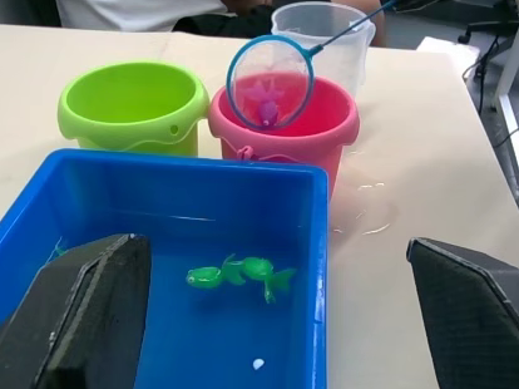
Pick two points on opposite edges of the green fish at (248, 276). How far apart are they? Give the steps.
Real span ≈ 6.1 cm
Opposite edges: (201, 267), (288, 285)
Apparent span = √((288 - 201)² + (285 - 267)²) = 89 px
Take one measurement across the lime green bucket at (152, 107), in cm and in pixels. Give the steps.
Real span ≈ 11.3 cm
Opposite edges: (60, 99), (206, 112)
Apparent span = √((206 - 60)² + (112 - 99)²) = 147 px
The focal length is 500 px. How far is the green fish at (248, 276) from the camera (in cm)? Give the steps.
Distance from the camera = focal length · real span / apparent span = 500 · 6.1 / 89 = 34.3 cm
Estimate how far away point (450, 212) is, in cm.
43.8
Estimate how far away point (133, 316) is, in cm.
8.4
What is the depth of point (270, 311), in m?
0.323
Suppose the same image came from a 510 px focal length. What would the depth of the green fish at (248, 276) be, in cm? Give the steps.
Distance from the camera = focal length · real span / apparent span = 510 · 6.1 / 89 = 35.0 cm
